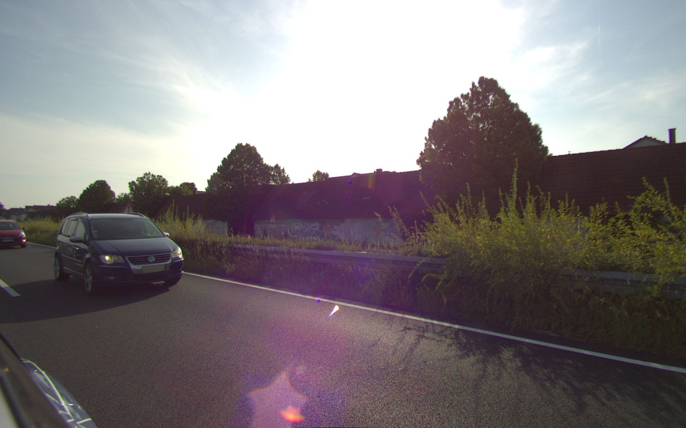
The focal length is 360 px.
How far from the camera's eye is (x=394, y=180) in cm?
3245

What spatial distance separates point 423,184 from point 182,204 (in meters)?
44.3

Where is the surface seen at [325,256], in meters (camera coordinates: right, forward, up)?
(-0.29, 8.52, -1.02)

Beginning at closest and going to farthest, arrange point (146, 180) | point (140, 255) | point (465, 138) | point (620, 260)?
1. point (620, 260)
2. point (140, 255)
3. point (465, 138)
4. point (146, 180)

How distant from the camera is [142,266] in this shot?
346 inches

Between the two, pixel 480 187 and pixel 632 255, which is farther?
pixel 480 187

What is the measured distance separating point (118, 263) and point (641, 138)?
41193 millimetres

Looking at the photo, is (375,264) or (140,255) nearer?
(375,264)

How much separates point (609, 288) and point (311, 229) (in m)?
31.9

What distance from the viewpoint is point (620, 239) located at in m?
5.01

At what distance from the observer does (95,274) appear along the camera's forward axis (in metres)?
8.17

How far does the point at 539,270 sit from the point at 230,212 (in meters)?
40.4

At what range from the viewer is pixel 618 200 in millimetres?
20081

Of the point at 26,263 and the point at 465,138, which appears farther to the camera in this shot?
the point at 465,138

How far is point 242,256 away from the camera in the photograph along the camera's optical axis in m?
10.7

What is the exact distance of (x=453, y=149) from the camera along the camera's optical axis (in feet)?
73.6

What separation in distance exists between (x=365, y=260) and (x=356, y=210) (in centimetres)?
2488

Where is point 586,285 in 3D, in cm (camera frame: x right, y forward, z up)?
(351, 503, -100)

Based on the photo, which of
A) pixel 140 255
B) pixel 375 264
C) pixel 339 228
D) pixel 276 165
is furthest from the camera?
pixel 276 165

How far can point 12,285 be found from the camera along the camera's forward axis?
8.40 meters

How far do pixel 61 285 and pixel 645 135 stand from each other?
139 feet

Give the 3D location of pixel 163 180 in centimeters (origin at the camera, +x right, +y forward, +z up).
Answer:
(-3286, 6715, 597)

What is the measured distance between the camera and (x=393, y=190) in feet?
104
